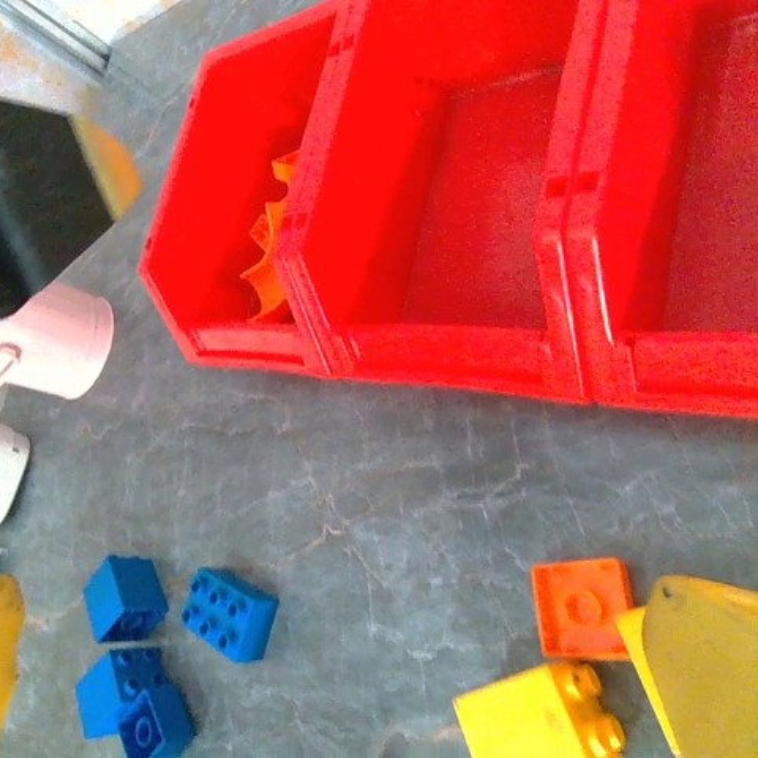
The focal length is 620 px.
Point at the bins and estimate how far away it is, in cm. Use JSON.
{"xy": [454, 340], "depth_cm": 24.3}
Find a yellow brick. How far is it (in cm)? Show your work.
Location: (540, 719)
Edges: (455, 709), (604, 709)
Size in pixels = 604 − 455 = 149 px
Real size ≈ 4.9 cm
Distance = focal length × real size ÷ size in pixels = 620 × 4.9 ÷ 149 = 20.4 cm
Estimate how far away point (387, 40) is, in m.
0.29
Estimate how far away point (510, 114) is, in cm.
30.6
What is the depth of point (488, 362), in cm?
23.8
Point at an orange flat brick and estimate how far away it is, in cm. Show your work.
Location: (583, 608)
Edges: (580, 561), (587, 659)
Size in pixels = √((587 − 580)² + (659 − 561)²) = 98 px
Real size ≈ 3.2 cm
Distance = focal length × real size ÷ size in pixels = 620 × 3.2 ÷ 98 = 20.2 cm
